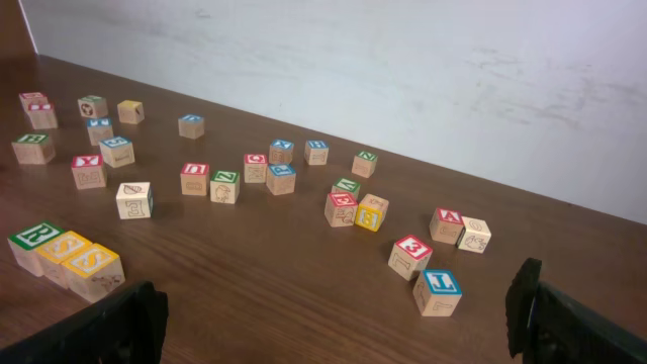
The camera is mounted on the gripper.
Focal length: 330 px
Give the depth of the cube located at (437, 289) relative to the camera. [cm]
29.5cm
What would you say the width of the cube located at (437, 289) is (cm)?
4.3cm
